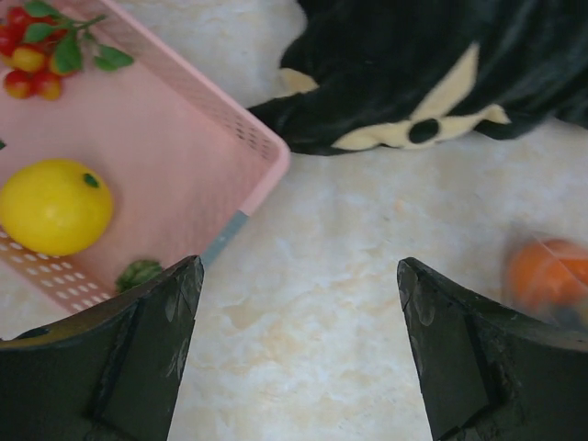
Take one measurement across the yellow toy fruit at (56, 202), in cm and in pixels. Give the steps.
Actual span: about 7.9 cm
Edge pixels: (56, 159), (56, 255)
Span in the image = 255 - 159 = 96 px
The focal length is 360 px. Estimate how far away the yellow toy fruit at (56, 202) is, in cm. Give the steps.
Distance from the camera = focal length * actual span / span in the image = 360 * 7.9 / 96 = 29.6 cm
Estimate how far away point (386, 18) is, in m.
0.243
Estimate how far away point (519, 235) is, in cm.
38.8
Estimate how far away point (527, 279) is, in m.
0.337
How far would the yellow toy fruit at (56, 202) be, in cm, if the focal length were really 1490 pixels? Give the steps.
Distance from the camera = focal length * actual span / span in the image = 1490 * 7.9 / 96 = 122.6 cm
